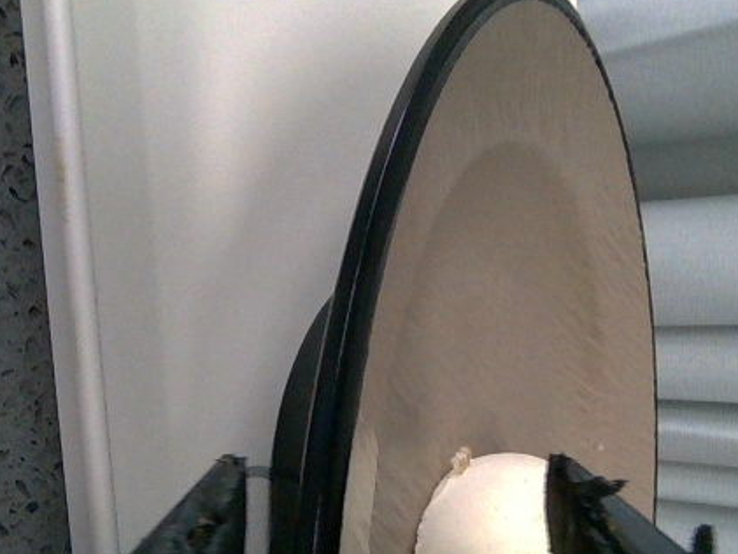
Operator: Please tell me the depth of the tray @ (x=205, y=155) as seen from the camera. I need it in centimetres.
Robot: 13.1
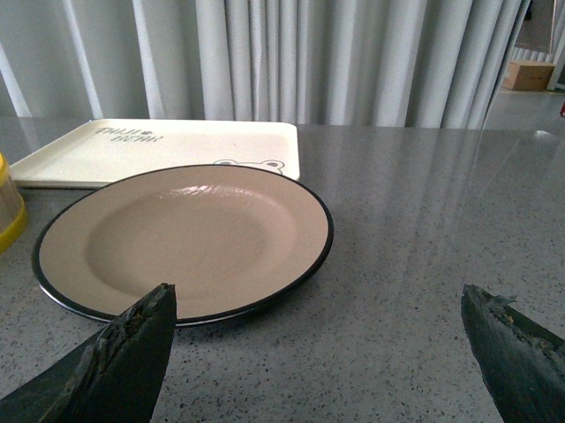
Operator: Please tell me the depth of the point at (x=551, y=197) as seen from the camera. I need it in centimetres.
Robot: 43.8
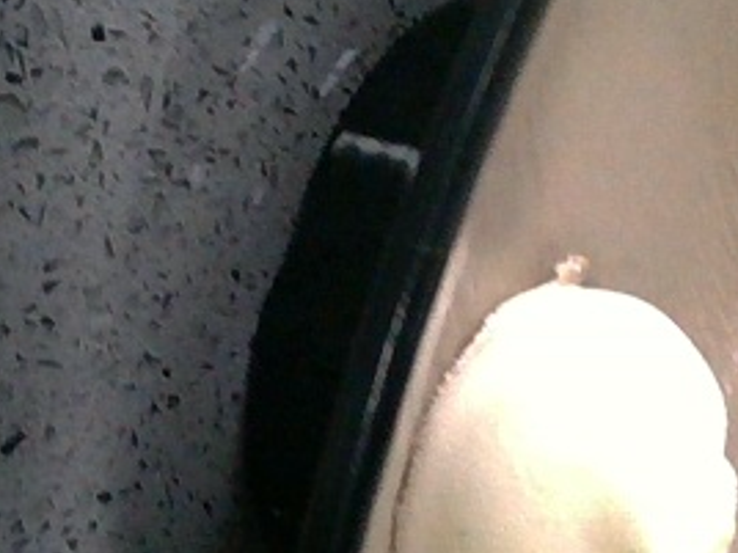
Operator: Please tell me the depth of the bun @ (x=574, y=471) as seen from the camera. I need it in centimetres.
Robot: 13.8
